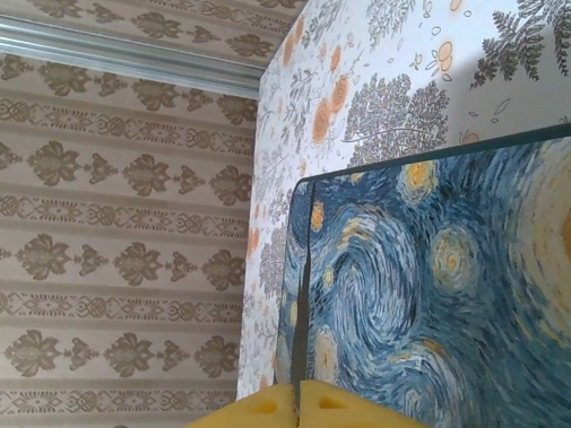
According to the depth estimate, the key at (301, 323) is 17 cm from the camera.
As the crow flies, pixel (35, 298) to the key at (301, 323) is 61 cm.
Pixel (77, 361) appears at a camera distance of 65 cm.
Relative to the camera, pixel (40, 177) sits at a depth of 67 cm.
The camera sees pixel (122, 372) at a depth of 67 cm.
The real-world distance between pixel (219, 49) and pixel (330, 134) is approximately 39 cm.
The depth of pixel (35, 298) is 65 cm.
